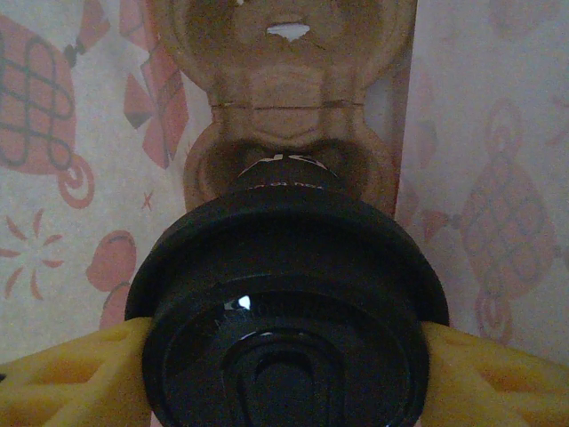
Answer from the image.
### i need the depth for the point at x=478, y=348
Answer in millimeters. Leave out the unit.
75

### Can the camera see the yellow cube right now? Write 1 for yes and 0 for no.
0

### Where in the image do you see the takeout coffee, and how far from the camera (in millimeters)? Write "absent" for anything that's not in the picture.
x=284, y=302, 71 millimetres

